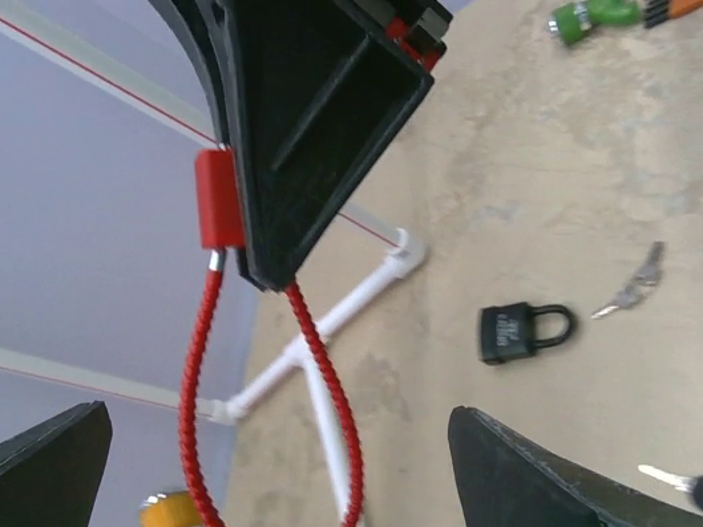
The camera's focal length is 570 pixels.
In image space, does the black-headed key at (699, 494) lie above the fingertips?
no
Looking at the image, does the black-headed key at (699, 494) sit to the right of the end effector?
yes
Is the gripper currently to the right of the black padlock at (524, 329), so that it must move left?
no
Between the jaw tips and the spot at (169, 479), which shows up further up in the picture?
the jaw tips
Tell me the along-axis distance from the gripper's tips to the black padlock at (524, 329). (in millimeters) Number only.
266
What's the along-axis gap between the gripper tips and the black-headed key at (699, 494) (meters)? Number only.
0.095
